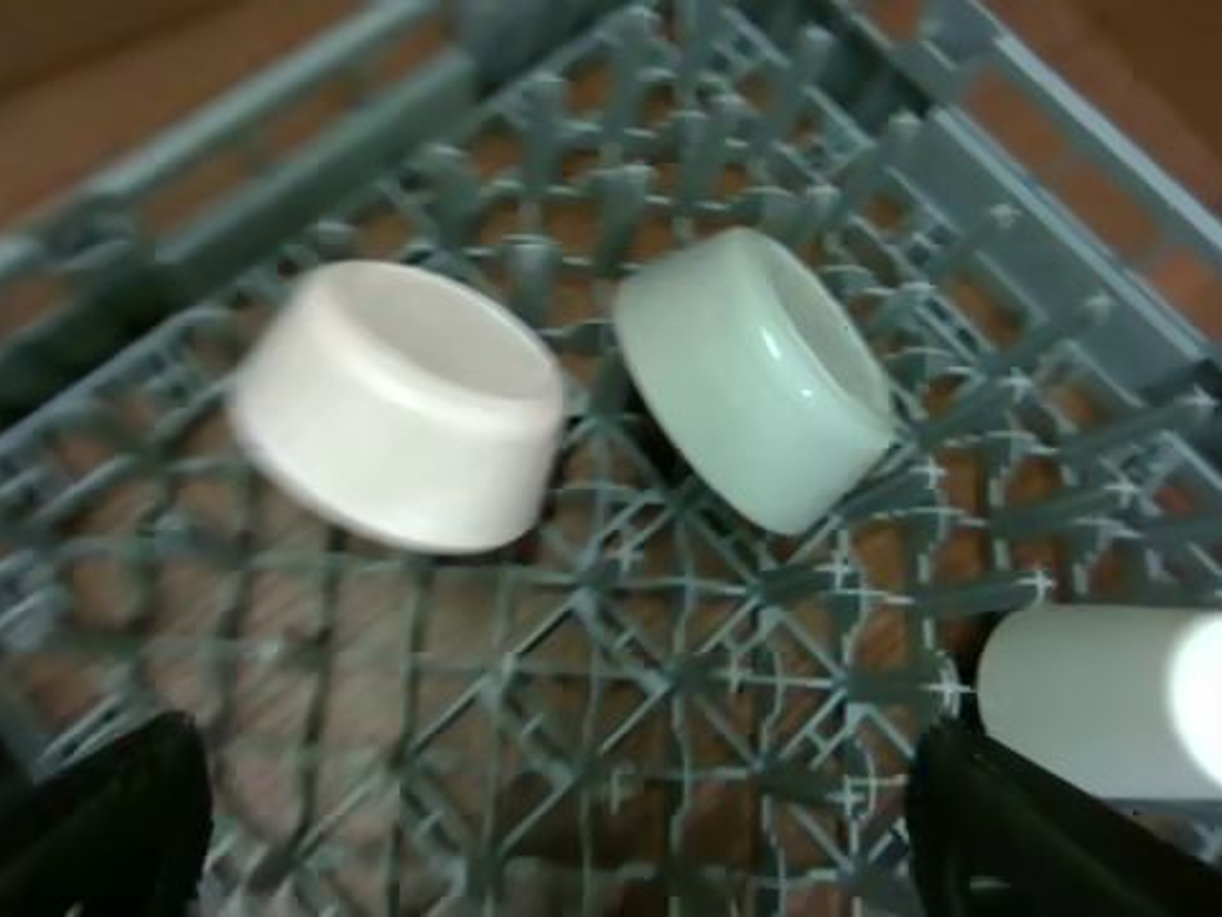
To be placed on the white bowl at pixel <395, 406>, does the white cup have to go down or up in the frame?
up

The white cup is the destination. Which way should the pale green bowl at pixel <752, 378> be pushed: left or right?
right

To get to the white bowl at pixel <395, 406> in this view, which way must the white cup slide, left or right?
left

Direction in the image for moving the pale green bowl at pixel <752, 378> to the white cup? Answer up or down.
down

